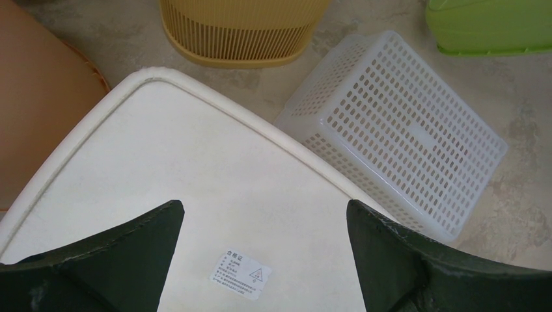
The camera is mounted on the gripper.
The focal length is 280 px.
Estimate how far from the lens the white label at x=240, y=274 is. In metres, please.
0.243 metres.
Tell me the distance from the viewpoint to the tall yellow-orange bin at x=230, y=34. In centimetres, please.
36.0 centimetres.
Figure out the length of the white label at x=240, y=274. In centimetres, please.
4.6 centimetres.
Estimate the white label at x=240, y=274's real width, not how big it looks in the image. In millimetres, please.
31 millimetres.
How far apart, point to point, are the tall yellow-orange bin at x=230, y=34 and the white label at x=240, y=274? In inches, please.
11.3 inches.
